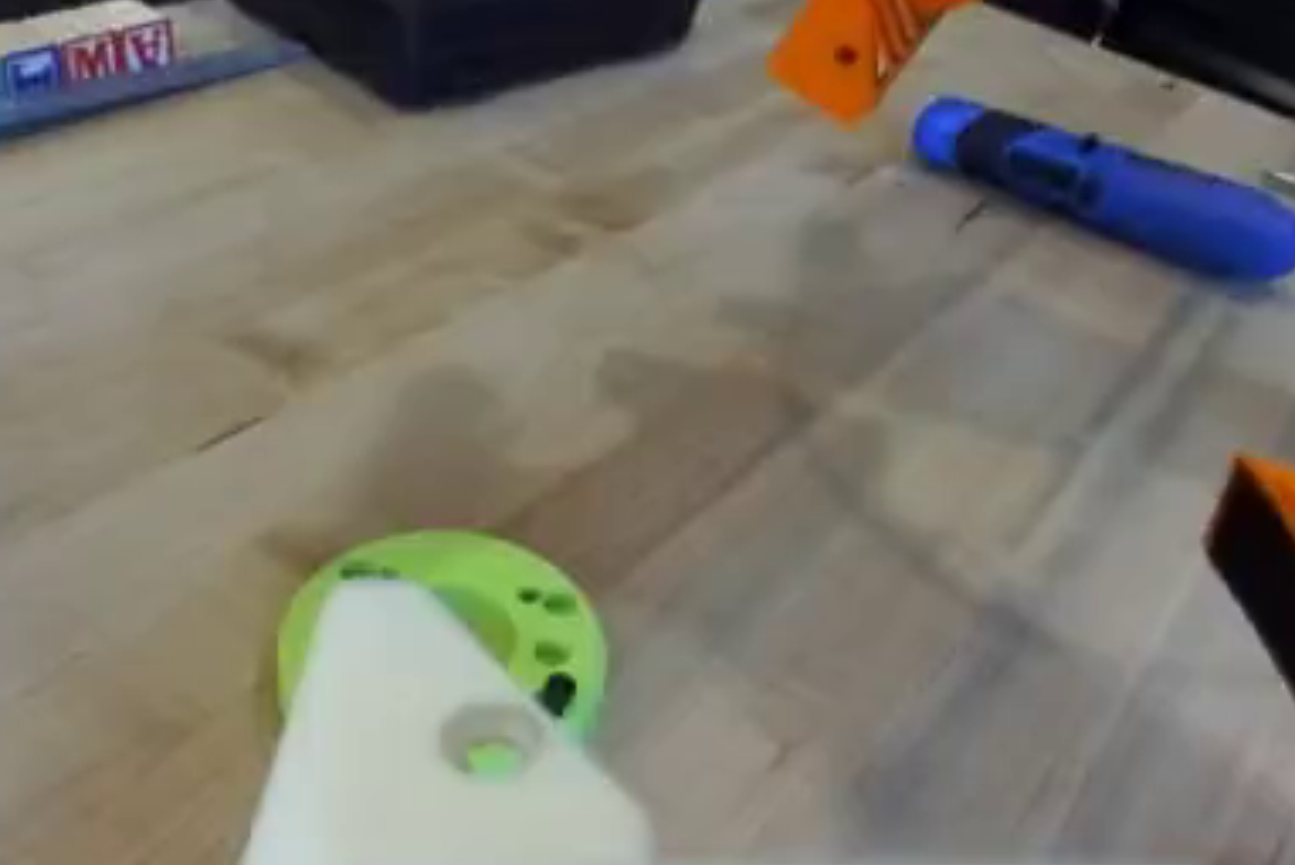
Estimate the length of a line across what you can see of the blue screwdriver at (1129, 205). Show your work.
Physical span ≈ 4.4 cm
Endpoints: (1119, 240), (1145, 156)
Span in the image = √((1145 - 1119)² + (240 - 156)²) = 88 px
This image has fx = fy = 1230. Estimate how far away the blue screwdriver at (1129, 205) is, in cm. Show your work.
Distance = focal length × physical span / span in the image = 1230 × 4.4 / 88 = 61.5 cm
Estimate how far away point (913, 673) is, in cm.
38.3
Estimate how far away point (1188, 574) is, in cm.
44.4
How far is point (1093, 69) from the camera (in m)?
0.878
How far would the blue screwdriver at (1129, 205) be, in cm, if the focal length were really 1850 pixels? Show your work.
Distance = focal length × physical span / span in the image = 1850 × 4.4 / 88 = 92.5 cm
